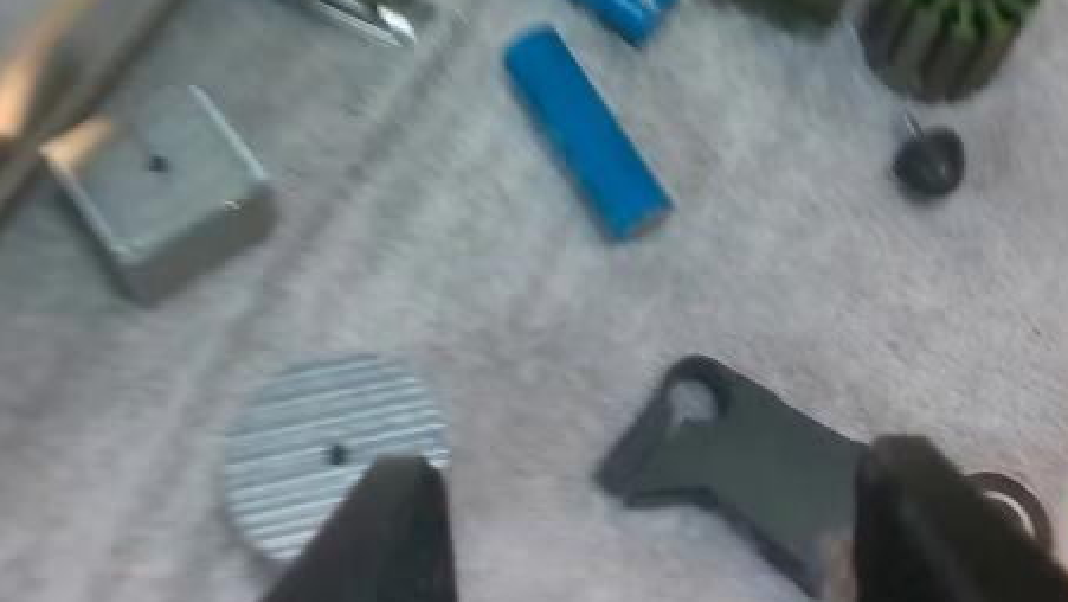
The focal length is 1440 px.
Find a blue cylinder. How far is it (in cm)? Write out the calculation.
Location: (609, 174)
Edge pixels: (556, 151), (611, 114)
Span in the image = √((611 - 556)² + (151 - 114)²) = 66 px
Actual span ≈ 1.8 cm
Distance = focal length · actual span / span in the image = 1440 · 1.8 / 66 = 39.3 cm
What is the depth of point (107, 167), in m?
0.354
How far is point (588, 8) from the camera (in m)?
0.422
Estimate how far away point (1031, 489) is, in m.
0.358
